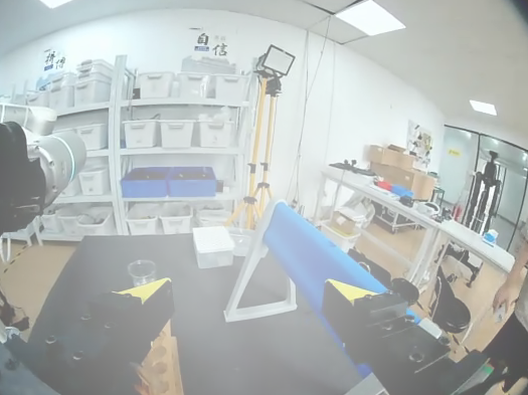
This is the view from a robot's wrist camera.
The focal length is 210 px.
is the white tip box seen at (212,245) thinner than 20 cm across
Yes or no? yes
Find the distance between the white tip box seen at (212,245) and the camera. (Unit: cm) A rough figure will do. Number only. 57
